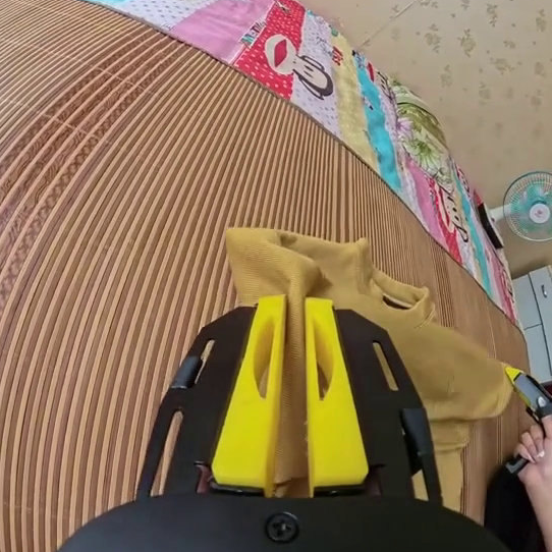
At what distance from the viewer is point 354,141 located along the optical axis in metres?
0.519

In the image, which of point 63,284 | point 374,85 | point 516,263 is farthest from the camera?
point 516,263

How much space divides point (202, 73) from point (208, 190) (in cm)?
20.5

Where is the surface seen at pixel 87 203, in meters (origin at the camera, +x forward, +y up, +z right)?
(0.196, 0.059, -0.148)

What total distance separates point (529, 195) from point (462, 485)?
1.345 meters

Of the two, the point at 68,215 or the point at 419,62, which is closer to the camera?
the point at 68,215

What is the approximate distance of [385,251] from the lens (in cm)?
43.5

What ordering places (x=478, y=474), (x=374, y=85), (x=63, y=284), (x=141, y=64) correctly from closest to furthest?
(x=63, y=284), (x=141, y=64), (x=478, y=474), (x=374, y=85)

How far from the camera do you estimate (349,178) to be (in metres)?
0.443

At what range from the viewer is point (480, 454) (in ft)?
1.470

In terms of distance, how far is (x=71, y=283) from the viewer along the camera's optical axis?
0.563 ft

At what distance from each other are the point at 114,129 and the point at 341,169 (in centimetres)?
33.0

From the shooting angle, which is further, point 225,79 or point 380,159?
point 380,159

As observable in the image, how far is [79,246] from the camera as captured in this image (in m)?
0.183

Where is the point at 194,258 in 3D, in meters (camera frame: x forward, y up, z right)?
(0.235, 0.015, -0.068)

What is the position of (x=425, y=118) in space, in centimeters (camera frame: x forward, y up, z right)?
(89.8, 60.0, 54.0)

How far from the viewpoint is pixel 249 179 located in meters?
0.306

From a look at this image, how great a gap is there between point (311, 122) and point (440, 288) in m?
0.425

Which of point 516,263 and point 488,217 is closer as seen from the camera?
point 488,217

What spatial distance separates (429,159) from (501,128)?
2.189 feet

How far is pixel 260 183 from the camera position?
314mm

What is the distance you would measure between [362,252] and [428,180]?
2.281ft

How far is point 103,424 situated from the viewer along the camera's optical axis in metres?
0.150
